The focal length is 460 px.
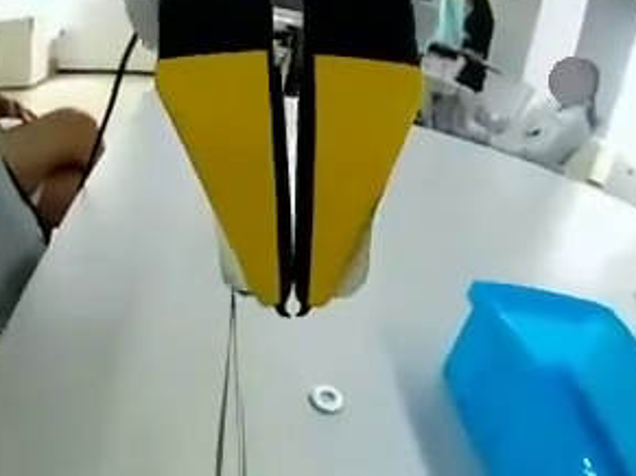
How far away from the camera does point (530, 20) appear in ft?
12.403

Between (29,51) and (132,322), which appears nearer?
(132,322)

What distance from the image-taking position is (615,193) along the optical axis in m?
2.792

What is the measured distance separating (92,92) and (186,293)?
3.713m

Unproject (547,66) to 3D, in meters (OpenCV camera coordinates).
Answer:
(2.139, -1.647, 3.689)

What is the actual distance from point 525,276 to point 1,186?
1.299ft

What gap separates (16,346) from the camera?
0.170 metres

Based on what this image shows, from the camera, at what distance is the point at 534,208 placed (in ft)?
1.896

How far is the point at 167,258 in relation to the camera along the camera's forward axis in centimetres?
26.0

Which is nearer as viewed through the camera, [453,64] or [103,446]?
[103,446]

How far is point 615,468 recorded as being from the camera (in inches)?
7.72

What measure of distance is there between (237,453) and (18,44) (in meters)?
4.159

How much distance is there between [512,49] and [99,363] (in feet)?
15.208

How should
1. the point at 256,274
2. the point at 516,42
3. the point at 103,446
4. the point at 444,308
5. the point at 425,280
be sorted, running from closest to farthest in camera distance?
the point at 256,274 < the point at 103,446 < the point at 444,308 < the point at 425,280 < the point at 516,42

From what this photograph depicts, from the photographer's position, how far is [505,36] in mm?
3841

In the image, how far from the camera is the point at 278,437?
0.558 feet

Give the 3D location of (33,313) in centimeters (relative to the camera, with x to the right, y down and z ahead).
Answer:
(-13.7, 3.2, 19.1)

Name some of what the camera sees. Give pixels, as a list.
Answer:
- blue container (591, 461)
